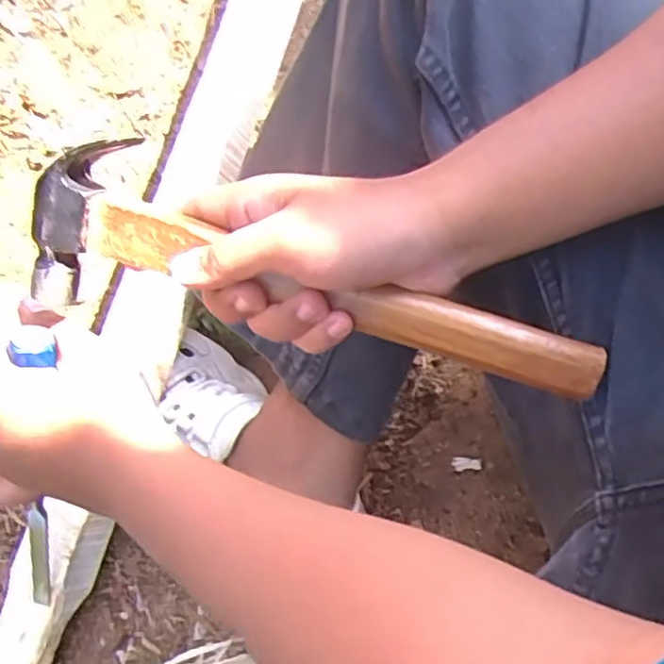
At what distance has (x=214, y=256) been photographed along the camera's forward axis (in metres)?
0.303

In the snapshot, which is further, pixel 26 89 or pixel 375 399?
pixel 26 89

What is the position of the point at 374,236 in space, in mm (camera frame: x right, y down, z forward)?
(18, -40, 284)

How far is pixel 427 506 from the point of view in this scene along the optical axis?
1.779 ft

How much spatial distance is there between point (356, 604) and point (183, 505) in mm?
99

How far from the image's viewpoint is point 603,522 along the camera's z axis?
301 millimetres

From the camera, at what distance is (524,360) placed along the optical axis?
1.008ft

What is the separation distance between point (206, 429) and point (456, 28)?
1.054ft

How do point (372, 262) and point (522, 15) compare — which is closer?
point (372, 262)

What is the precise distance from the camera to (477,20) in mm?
338

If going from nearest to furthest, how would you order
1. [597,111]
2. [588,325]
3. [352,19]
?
[597,111] → [588,325] → [352,19]

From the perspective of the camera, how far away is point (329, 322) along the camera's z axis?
1.033 ft

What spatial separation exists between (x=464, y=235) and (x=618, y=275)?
83 millimetres

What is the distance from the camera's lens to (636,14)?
1.113 ft

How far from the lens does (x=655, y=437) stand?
0.289 meters

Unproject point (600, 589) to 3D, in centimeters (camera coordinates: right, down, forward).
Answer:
(11.1, 10.7, 28.1)

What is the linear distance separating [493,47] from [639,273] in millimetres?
133

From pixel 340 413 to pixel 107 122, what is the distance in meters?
0.350

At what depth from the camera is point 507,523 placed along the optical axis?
49.0 cm

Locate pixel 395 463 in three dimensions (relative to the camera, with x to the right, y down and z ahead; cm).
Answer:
(5.4, 11.3, 57.9)

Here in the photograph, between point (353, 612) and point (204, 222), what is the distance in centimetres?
19.7

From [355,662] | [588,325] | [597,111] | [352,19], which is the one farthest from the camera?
[352,19]

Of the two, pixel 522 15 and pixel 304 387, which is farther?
pixel 304 387
